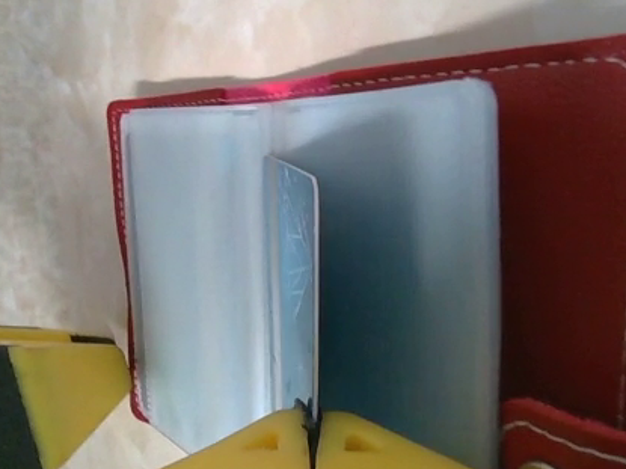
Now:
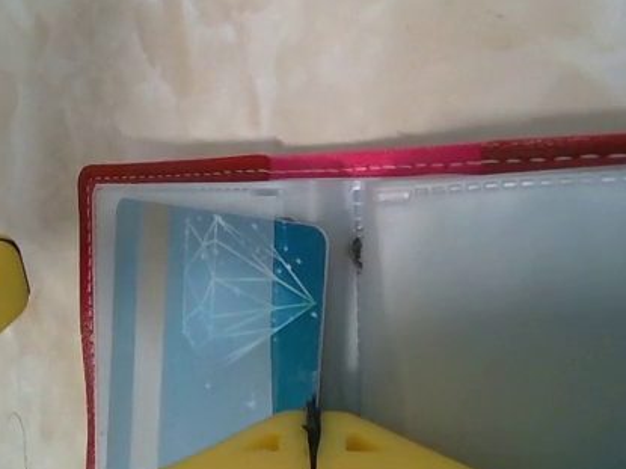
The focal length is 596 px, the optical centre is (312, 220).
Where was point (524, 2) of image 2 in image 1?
[162, 6]
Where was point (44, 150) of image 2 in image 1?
[50, 210]
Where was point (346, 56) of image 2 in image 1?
[128, 68]
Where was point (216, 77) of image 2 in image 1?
[96, 113]
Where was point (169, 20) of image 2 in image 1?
[76, 97]
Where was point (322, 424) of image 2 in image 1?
on the gripper
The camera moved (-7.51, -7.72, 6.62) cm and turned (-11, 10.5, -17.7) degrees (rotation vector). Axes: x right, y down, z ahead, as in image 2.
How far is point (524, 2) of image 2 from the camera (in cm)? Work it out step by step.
Match in image 1: (162, 6)
Lens distortion: small
Without the rotation = (162, 6) rotated by (11, -10.5, 17.7) degrees = (124, -213)
Parallax in x = 124 − 524 = -400 px
Pixels from centre = 124 − 312 = -188 px
Depth = (focal length × move right − pixels from centre × move ahead) ÷ parallax = (596 × (-7.51) − (-188) × 6.62) ÷ (-400) = (-4475.96 − (-1244.56)) ÷ (-400) = -3231.4 ÷ (-400) = 8.1 cm
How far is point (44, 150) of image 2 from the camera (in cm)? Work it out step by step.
Match in image 1: (50, 210)
Lens distortion: small
Without the rotation = (50, 210) rotated by (11, -10.5, 17.7) degrees = (-68, -23)
Parallax in y = -23 − 150 = -173 px
Pixels from centre = -23 − 220 = -243 px
Depth = (focal length × move down − pixels from centre × move ahead) ÷ parallax = (596 × (-7.72) − (-243) × 6.62) ÷ (-173) = (-4601.12 − (-1608.66)) ÷ (-173) = -2992.46 ÷ (-173) = 17.3 cm
